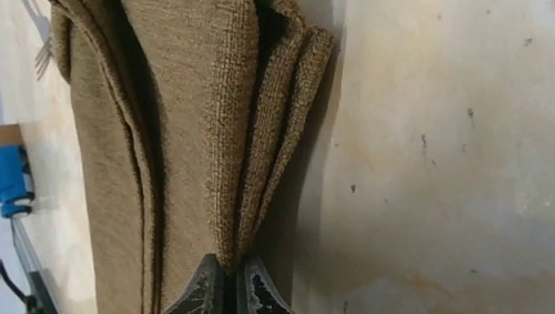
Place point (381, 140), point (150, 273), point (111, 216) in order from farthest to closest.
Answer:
point (111, 216) → point (150, 273) → point (381, 140)

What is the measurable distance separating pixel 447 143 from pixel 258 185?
0.160ft

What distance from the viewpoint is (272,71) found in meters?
0.125

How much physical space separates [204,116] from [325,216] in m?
0.038

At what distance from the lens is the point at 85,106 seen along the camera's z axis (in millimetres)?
242

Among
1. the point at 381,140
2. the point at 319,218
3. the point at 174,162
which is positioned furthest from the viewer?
the point at 174,162

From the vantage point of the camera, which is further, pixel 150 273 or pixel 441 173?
pixel 150 273

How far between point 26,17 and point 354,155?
41.0cm

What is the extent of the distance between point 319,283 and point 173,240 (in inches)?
2.82

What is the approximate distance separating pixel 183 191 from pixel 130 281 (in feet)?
0.273

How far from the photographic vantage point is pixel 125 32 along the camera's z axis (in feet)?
0.625

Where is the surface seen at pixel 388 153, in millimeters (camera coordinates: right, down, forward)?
(22, 0, 111)

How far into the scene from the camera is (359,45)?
114mm

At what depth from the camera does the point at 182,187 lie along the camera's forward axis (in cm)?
17.3

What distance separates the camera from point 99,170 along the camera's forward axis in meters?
0.245

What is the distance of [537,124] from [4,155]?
0.563m

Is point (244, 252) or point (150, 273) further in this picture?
point (150, 273)

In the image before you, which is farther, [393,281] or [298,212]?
[298,212]

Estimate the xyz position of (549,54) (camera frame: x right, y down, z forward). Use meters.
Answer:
(0.038, -0.014, 0.080)

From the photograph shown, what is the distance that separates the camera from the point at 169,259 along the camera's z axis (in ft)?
0.652

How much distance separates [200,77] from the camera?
0.451ft

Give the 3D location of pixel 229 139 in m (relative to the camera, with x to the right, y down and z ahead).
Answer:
(-0.011, -0.004, 0.128)

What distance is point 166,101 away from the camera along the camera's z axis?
0.167 meters
